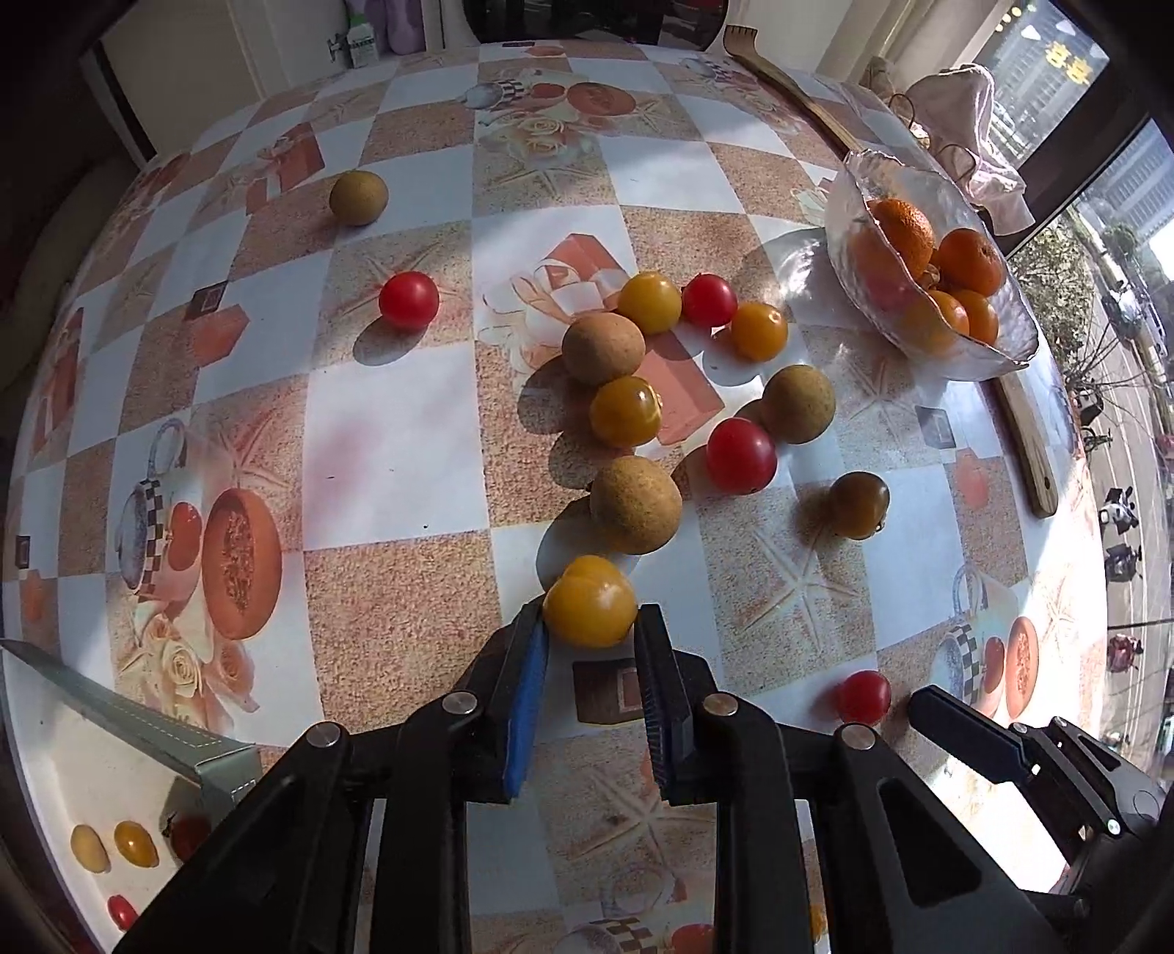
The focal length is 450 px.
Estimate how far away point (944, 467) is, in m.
0.156
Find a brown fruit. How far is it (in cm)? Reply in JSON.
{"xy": [800, 395], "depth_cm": 13.1}
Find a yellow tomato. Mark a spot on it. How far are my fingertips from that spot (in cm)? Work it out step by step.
Where the fingertips would meet: at (590, 619), depth ≈ 13.1 cm
Yellow tomato: at (588, 607), depth ≈ 10.9 cm
Ahead = object depth - fingertip depth = 10.9 - 13.1 = -2.2 cm
Right of the fingertips ≈ 0.0 cm
Down from the fingertips ≈ -0.9 cm
Total distance = sqrt(ahead^2 + right^2 + down^2) = sqrt((-2.2)^2 + 0.0^2 + (-0.9)^2) = 2.4 cm
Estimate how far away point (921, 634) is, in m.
0.138
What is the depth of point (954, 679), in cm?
13.5
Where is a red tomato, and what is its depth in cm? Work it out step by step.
Pixel: (739, 452)
Opposite edges: (728, 419), (752, 491)
Size in pixels = sqrt((752 - 728)^2 + (491 - 419)^2) = 76 px
Physical size ≈ 2.3 cm
Distance = focal length * physical size / size in pixels = 450 * 2.3 / 76 = 13.6 cm
